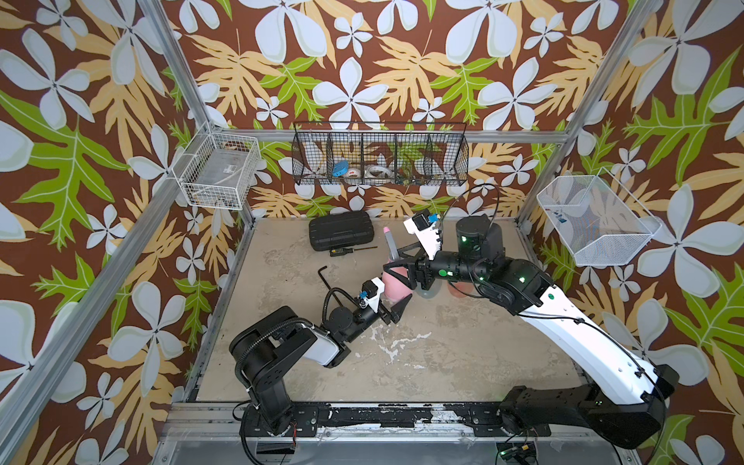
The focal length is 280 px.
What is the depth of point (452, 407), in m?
0.781
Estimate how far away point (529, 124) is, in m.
0.942
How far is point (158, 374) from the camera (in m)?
0.731
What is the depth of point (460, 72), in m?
0.819
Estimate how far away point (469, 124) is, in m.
0.937
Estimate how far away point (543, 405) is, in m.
0.571
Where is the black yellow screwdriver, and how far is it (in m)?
(335, 252), 1.095 m
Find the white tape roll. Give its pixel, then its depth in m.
(377, 172), 1.005 m
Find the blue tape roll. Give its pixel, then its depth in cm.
(340, 169), 96.6 cm
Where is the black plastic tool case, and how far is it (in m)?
(348, 228), 1.129 m
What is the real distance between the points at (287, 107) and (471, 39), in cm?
55.6
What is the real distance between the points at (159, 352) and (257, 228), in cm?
60.0
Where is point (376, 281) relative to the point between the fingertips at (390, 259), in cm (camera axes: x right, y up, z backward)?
-2.9, -5.6, -6.7
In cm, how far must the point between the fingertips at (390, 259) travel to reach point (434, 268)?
11.1
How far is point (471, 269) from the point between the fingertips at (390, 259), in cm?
17.8
